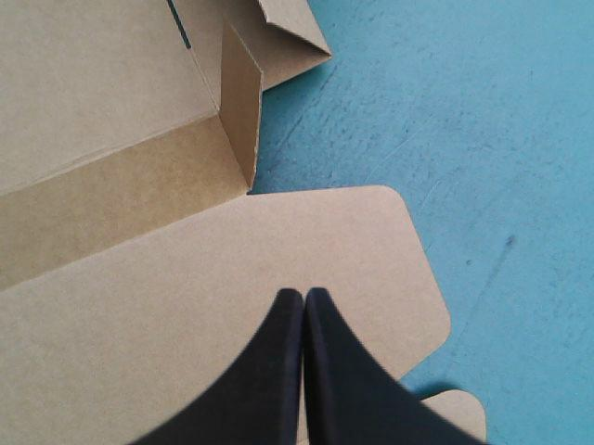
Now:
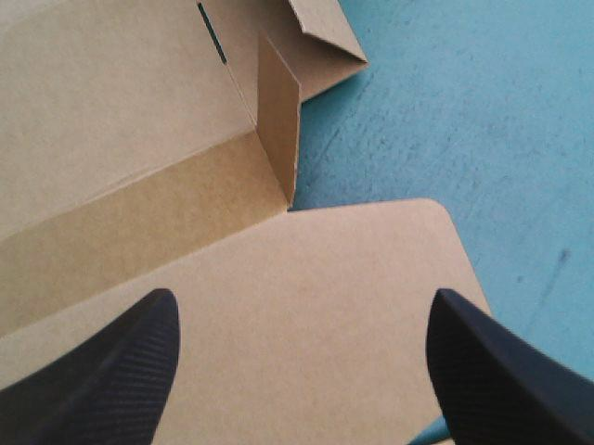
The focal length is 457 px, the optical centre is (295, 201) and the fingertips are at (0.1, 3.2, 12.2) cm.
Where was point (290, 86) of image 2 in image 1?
[253, 74]
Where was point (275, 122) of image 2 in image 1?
[237, 108]
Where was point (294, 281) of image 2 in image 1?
[252, 261]
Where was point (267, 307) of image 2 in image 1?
[224, 285]
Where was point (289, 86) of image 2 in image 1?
[251, 74]
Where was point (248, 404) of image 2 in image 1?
[203, 378]
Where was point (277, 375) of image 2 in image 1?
[233, 351]
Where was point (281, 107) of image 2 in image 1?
[244, 94]
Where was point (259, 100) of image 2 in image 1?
[222, 86]
